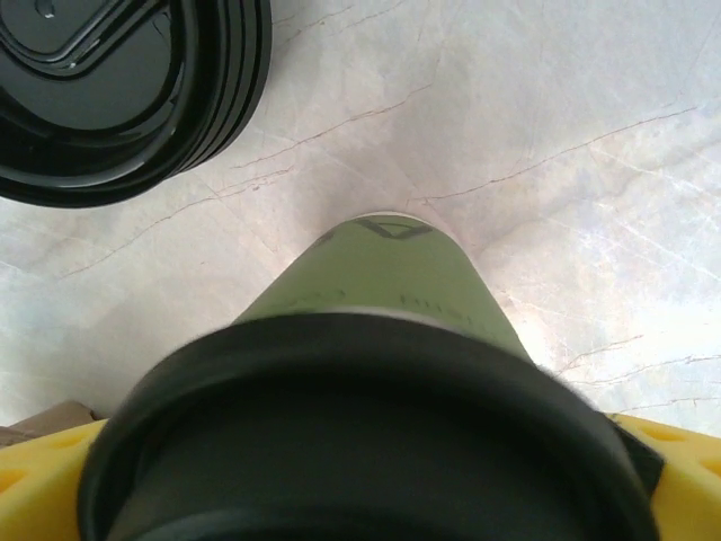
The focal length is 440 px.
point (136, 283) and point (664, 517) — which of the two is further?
point (136, 283)

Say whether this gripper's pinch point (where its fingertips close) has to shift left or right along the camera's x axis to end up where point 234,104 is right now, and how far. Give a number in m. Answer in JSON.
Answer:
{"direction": "left", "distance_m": 0.033}

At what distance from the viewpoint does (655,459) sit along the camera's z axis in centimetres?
7.1

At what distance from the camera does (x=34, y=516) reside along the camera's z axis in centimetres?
6.4

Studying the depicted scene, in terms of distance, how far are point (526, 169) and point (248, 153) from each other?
0.10 metres

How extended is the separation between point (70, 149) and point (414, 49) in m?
0.10

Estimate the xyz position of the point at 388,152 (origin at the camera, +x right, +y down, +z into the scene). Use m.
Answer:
(0.011, -0.040, 0.150)

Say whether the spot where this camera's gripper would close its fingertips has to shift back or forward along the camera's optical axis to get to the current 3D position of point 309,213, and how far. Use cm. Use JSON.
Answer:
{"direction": "forward", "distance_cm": 6.9}

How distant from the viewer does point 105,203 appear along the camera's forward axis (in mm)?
117

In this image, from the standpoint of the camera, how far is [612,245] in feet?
0.50

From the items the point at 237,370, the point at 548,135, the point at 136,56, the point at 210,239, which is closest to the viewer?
the point at 237,370

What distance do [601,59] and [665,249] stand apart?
0.07m

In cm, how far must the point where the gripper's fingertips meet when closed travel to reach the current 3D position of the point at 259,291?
9.7

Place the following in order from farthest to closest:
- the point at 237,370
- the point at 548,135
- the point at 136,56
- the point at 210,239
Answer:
the point at 210,239
the point at 548,135
the point at 136,56
the point at 237,370

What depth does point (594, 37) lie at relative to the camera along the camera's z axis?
129 mm

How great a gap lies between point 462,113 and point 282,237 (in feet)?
0.25

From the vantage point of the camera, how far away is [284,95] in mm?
147

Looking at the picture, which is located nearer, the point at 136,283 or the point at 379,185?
the point at 379,185

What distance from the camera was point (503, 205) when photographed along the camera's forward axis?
0.15 metres

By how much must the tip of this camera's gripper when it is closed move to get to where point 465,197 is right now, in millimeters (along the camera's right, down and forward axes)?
(37, -61, 59)

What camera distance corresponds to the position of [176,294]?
0.601 ft

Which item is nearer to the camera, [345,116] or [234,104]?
[234,104]

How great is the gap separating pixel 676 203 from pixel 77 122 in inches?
7.23

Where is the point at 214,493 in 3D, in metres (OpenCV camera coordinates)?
(-0.015, 0.023, 0.047)

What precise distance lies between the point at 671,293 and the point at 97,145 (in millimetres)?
190

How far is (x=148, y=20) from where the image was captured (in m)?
0.11

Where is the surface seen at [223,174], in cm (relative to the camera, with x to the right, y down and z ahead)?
(-4.8, -3.6, 16.1)
